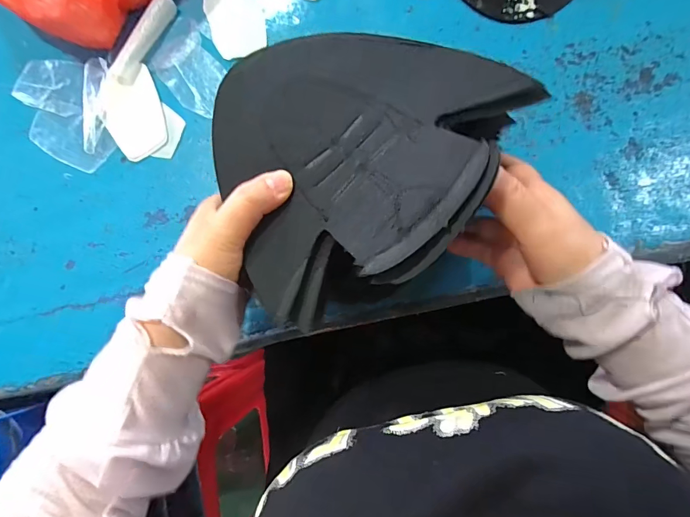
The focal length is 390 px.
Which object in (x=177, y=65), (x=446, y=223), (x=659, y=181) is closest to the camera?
(x=446, y=223)

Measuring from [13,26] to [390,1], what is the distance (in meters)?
0.394

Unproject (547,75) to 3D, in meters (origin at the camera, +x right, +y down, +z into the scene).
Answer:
(0.183, -0.165, 0.349)

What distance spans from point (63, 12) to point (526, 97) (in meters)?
0.386

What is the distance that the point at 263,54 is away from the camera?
0.897 ft

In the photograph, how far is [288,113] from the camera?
0.839 ft

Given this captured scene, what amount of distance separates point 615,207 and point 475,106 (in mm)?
189

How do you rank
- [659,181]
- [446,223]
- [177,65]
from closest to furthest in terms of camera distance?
[446,223], [659,181], [177,65]

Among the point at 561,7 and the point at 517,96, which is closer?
the point at 517,96

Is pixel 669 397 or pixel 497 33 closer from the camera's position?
pixel 669 397

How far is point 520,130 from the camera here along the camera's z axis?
1.133ft

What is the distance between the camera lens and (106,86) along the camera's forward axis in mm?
379

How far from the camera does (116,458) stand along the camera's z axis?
21.2 centimetres

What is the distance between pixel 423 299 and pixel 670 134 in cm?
25.5

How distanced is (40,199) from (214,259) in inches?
10.99

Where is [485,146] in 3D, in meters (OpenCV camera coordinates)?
(0.071, -0.057, 0.197)

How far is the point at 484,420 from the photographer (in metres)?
0.207

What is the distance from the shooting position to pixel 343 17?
374 mm

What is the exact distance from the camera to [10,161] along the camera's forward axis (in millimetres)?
388

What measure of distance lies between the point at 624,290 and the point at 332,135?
0.629ft

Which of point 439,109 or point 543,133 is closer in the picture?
point 439,109

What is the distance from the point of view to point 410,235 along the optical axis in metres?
0.202

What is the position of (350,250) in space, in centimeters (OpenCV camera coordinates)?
(0.3, -0.5, 22.0)
